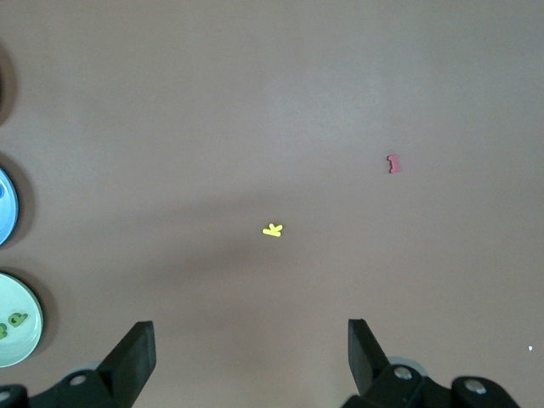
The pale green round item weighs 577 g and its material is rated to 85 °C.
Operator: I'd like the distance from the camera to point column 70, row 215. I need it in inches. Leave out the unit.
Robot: 23.9
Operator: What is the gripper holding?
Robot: The gripper isn't holding anything; its jaws are open and empty.
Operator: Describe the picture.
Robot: Two black gripper jaws are open over a plain greyish-beige surface with a tiny yellow piece and a tiny pinkish-red piece, and blue and pale green round dishes are partly visible at the left edge.
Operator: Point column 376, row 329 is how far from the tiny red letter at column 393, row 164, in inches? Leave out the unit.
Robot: 12.6
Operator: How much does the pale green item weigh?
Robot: The pale green item weighs 577 g.
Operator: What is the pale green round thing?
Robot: It looks like a small plate or shallow dish with little green pieces on it.
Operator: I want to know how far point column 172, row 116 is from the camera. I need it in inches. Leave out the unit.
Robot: 22.5
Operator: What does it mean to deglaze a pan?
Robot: Loosening browned bits with liquid
